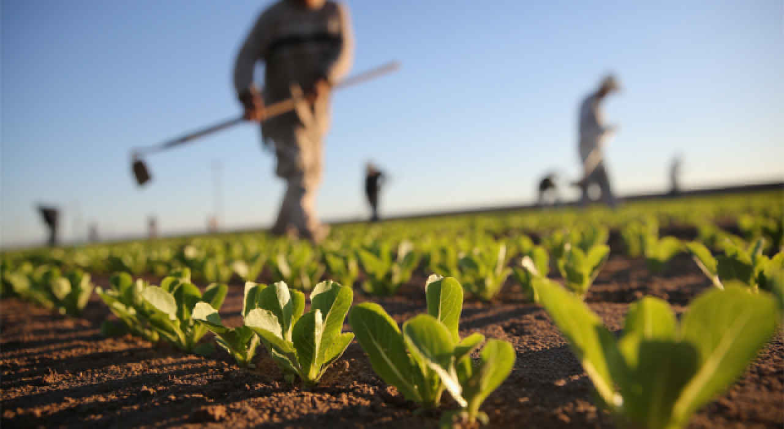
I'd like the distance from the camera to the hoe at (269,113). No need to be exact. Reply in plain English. The distance from the camera to the hoe at (269,113) is 3.0 m.
